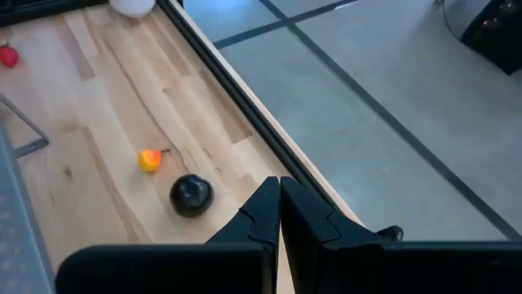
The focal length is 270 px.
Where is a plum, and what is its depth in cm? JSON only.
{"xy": [191, 196], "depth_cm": 34.0}
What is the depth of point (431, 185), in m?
1.441
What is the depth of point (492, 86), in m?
1.897
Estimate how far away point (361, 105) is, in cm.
167.6
